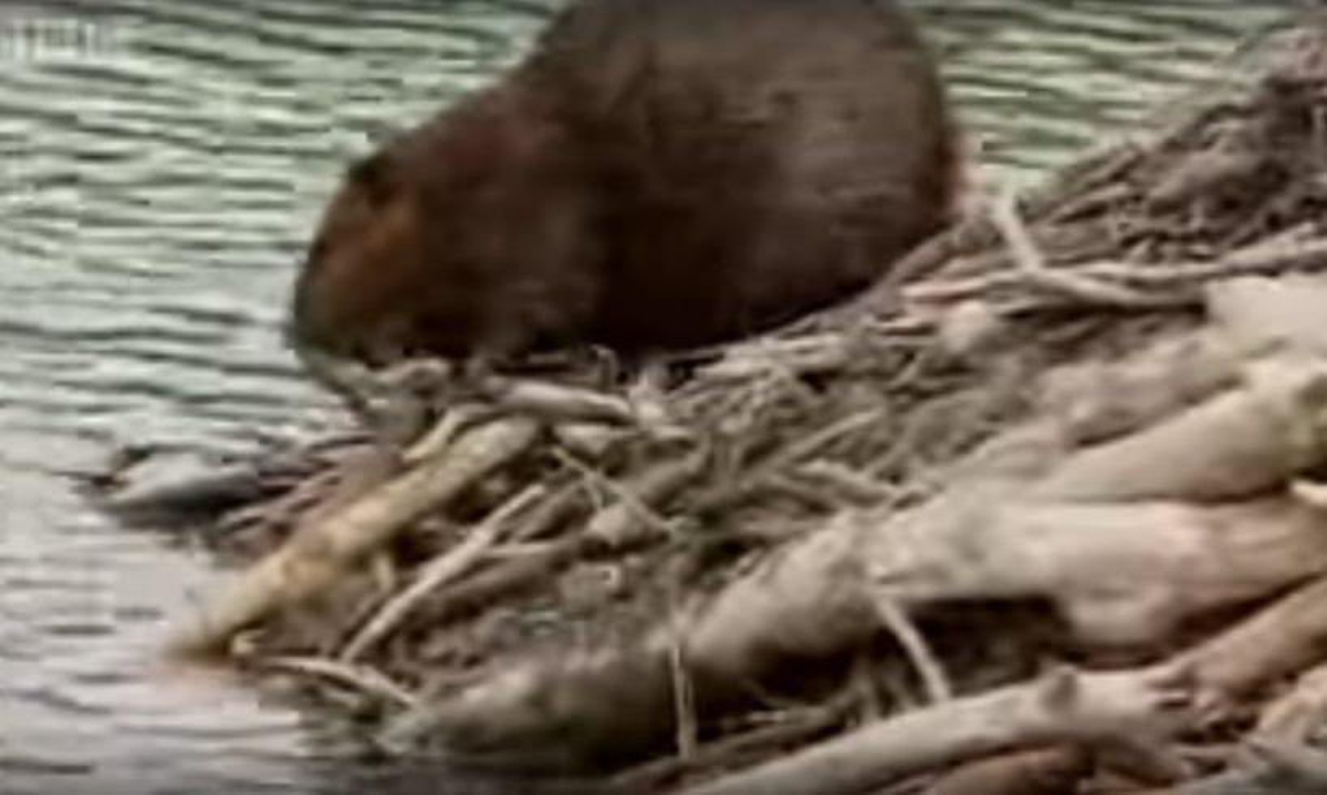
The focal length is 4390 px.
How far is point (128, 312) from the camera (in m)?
3.831
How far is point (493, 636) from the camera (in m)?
3.724
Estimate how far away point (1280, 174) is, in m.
3.634
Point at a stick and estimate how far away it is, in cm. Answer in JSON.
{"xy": [352, 536], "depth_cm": 372.8}
